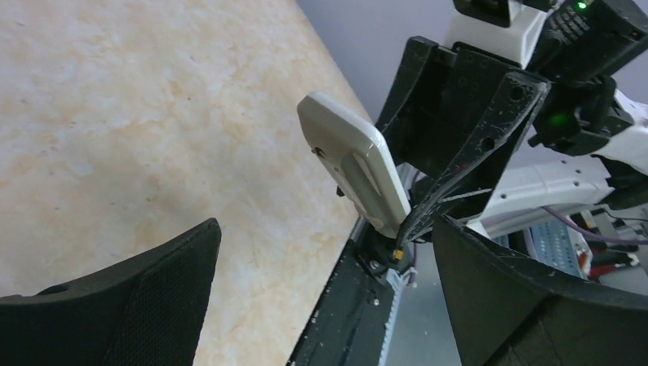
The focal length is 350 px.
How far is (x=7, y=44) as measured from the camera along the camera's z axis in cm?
25.4

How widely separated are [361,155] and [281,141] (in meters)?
0.34

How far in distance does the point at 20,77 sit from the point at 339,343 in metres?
0.38

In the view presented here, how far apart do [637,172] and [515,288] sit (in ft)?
1.65

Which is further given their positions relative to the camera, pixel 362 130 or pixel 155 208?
pixel 155 208

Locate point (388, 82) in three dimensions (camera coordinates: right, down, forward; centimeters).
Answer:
(14.0, -21.7, 75.5)

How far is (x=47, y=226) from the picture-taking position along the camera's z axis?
23.1 cm

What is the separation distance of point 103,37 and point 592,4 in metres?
0.39

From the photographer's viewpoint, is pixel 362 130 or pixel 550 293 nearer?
pixel 550 293

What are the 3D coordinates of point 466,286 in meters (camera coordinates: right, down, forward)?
(0.046, 0.033, 0.113)

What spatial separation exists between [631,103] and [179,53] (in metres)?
0.48

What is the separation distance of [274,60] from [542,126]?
0.38 meters

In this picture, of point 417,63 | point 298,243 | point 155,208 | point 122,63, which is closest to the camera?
point 417,63

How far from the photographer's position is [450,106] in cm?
24.7

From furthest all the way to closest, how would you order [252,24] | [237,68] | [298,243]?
1. [252,24]
2. [237,68]
3. [298,243]

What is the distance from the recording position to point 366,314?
455 mm

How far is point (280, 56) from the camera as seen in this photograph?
559 mm

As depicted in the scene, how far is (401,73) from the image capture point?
9.70 inches

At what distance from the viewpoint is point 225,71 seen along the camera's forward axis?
0.44m

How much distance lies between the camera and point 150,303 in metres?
0.09

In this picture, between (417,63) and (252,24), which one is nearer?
(417,63)

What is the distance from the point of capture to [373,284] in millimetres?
497

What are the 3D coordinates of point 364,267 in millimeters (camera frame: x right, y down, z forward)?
(57, 119, 498)
